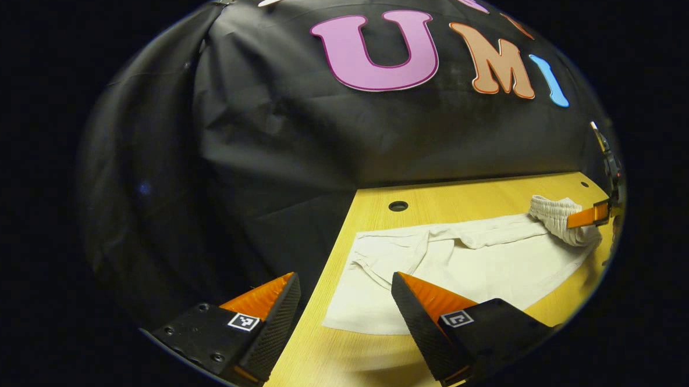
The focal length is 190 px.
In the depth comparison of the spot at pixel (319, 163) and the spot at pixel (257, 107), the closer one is the spot at pixel (257, 107).
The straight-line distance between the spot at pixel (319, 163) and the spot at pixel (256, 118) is 0.248m.
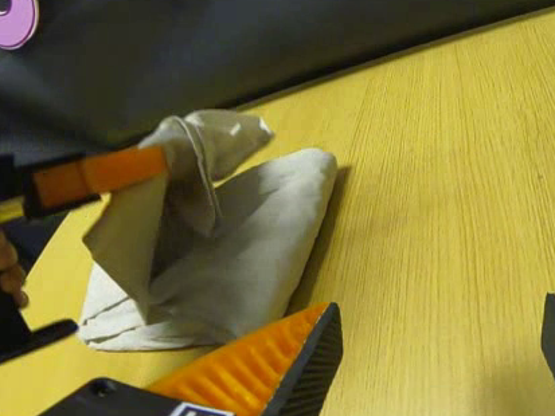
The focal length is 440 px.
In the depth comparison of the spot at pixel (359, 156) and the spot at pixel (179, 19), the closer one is the spot at pixel (359, 156).
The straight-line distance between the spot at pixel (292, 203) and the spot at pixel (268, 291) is 0.104m.
